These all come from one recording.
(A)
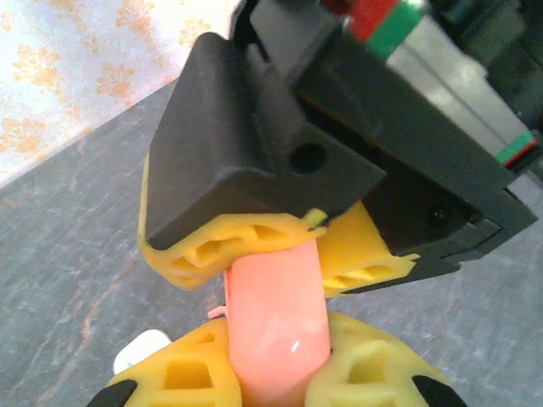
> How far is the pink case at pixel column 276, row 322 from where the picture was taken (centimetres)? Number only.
7.0
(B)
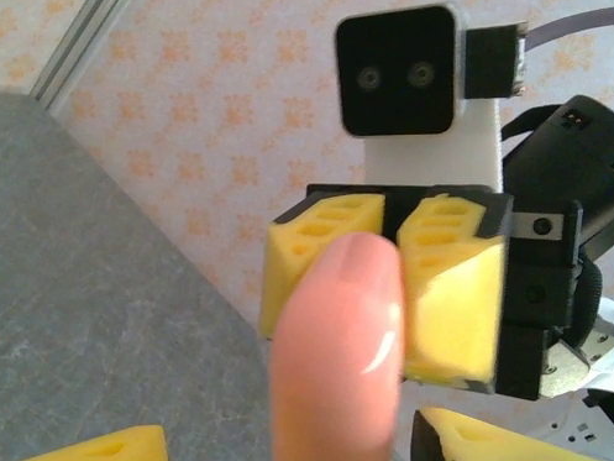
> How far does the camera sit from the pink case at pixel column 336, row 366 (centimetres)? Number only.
7.7
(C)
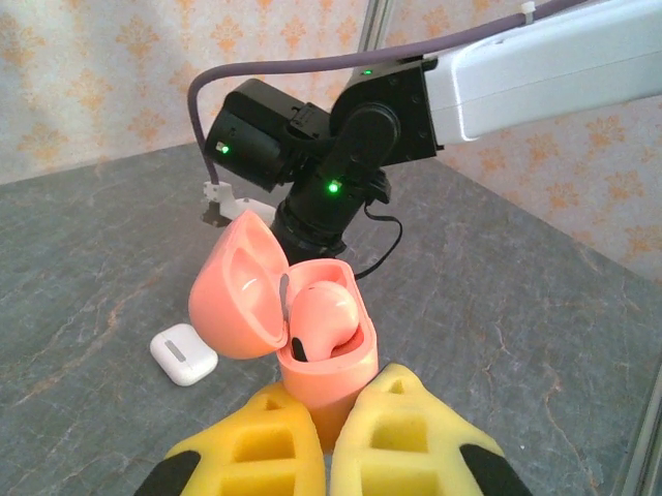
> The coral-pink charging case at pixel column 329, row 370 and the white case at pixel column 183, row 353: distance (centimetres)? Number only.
31.6
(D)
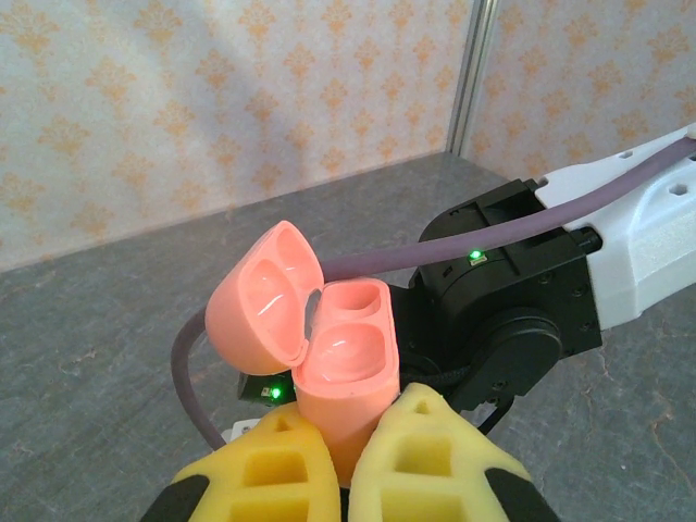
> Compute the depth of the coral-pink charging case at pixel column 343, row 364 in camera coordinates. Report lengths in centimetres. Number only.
8.6
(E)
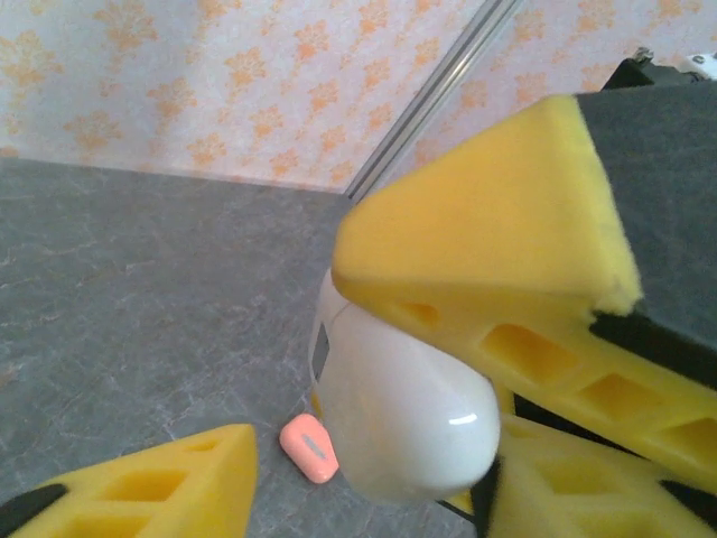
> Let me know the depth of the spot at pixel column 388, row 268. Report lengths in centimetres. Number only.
6.0
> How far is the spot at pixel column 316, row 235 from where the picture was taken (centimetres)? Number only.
68.3
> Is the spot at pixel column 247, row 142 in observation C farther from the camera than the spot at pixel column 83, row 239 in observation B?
No.
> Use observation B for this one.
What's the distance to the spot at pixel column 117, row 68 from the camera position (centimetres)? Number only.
78.9
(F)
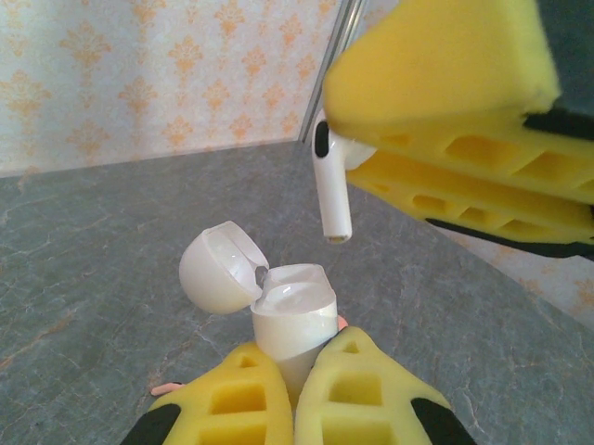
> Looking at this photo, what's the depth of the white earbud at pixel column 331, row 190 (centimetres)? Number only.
7.6
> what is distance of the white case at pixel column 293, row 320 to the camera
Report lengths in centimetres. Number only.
8.1
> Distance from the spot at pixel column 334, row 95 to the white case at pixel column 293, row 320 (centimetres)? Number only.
4.8
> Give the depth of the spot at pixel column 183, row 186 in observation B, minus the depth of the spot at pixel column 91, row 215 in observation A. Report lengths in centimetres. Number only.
41.8
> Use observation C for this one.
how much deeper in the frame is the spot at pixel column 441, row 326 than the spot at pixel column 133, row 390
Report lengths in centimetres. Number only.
12.7
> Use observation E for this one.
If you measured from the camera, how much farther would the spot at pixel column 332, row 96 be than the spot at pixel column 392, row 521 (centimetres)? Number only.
25.0
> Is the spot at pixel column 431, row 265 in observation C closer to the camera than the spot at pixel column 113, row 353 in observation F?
No.
